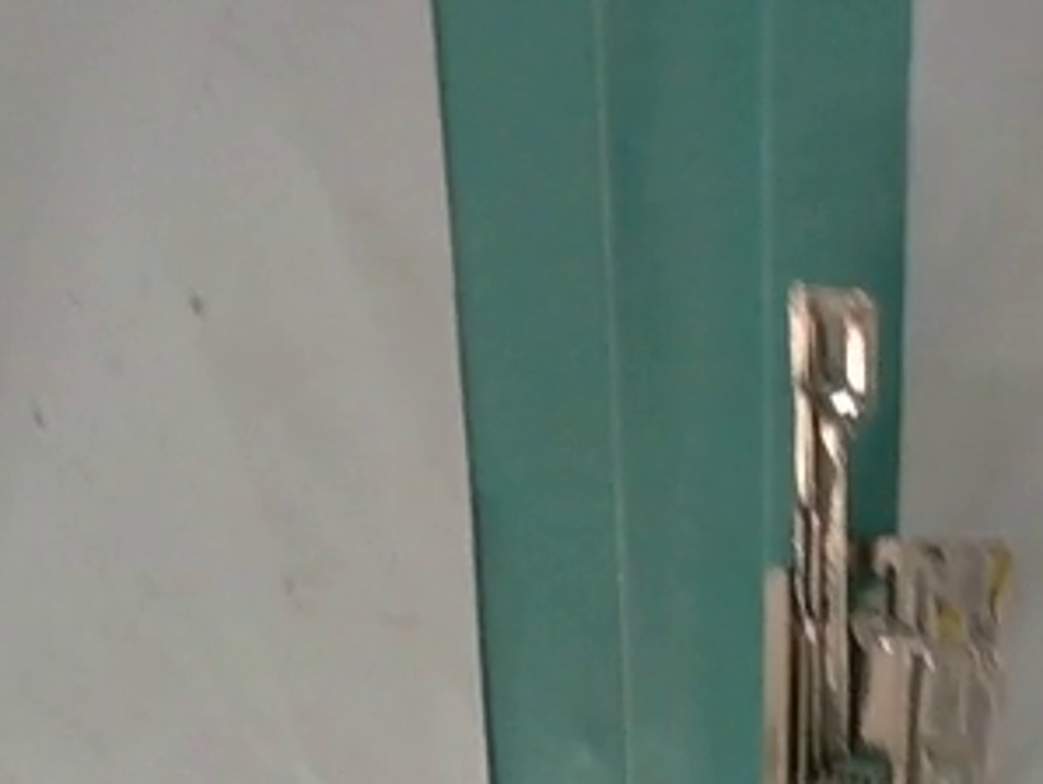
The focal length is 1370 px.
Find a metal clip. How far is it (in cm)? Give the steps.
Location: (887, 624)
Opposite edges: (763, 729), (986, 746)
Size in the image = √((986 - 763)² + (746 - 729)²) = 224 px
True size ≈ 2.8 cm
Depth = focal length · true size / size in the image = 1370 · 2.8 / 224 = 17.1 cm
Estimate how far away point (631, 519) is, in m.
0.176
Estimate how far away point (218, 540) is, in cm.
20.0
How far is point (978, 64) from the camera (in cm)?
14.4
